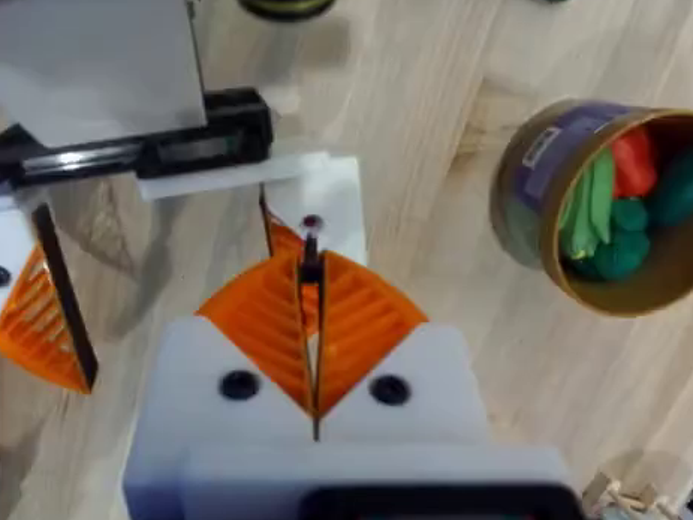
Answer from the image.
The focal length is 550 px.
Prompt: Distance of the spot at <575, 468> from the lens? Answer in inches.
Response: That's 22.9 inches.

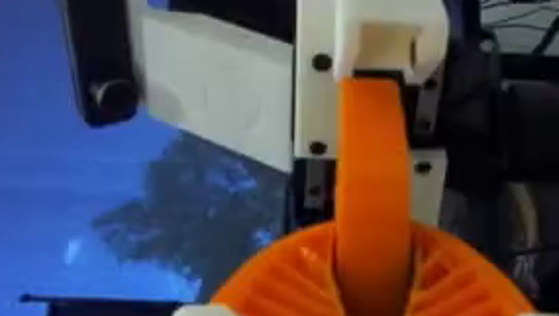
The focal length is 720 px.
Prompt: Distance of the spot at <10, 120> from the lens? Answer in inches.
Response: That's 113.7 inches.

